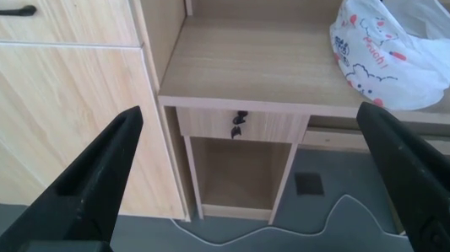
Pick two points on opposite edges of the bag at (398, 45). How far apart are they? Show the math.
Physical size ≈ 24.5 cm
Endpoints: (351, 85), (444, 8)
Size in pixels = √((444 − 351)² + (85 − 8)²) = 121 px
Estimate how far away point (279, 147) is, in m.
0.818
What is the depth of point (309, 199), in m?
1.020
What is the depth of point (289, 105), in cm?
50.5
